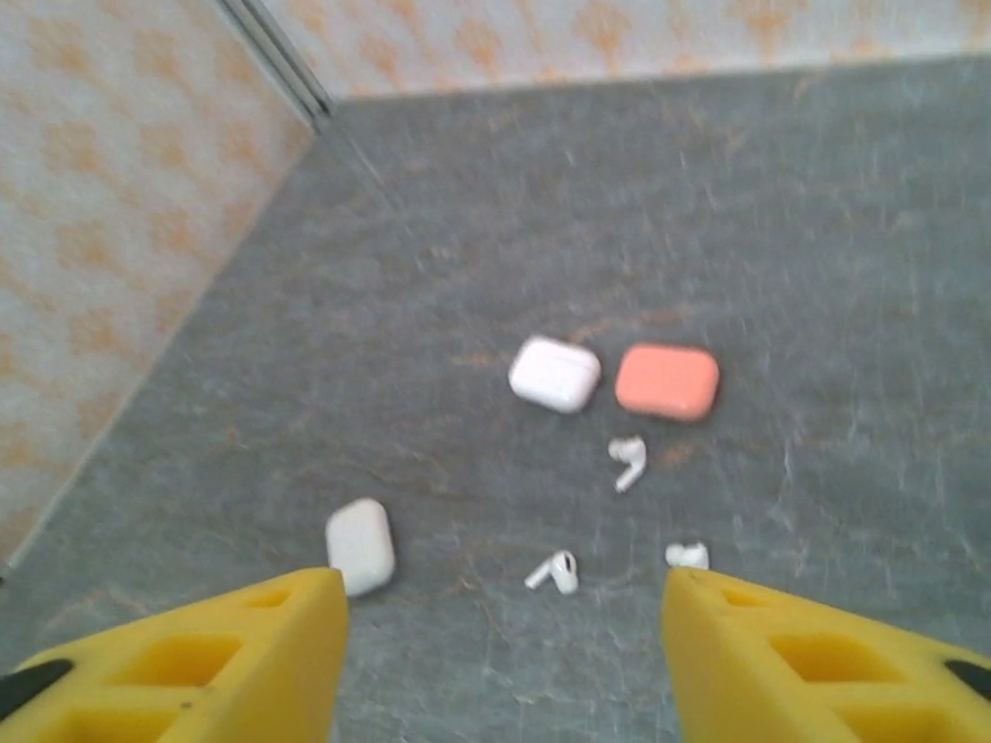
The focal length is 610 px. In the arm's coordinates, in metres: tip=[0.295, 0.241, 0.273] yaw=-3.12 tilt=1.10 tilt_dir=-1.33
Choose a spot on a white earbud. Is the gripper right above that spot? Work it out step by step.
White earbud: pixel (559, 565)
Spot straight below the gripper: (719, 716)
Gap right in the picture ≈ -0.071 m
Gap up in the picture ≈ 0.077 m
Picture right, in the arm's axes = (cos(yaw), sin(yaw)) = (cos(-3.12), sin(-3.12)) = (-1.000, -0.022)
Picture up, in the arm's axes = (-sin(yaw), cos(yaw)) = (0.022, -1.000)
Move = gap right × picture right + gap up × picture up = -0.071 × (-1.000, -0.022) + 0.077 × (0.022, -1.000) = (0.073, -0.075) m
Target = tip + move = (0.295, 0.241) + (0.073, -0.075) = (0.368, 0.166) m
Length of the move = √(0.073² + (-0.075)²) = 0.105 m
Lined up (within 0.02 m)? 0.105 ≥ 0.02, so no
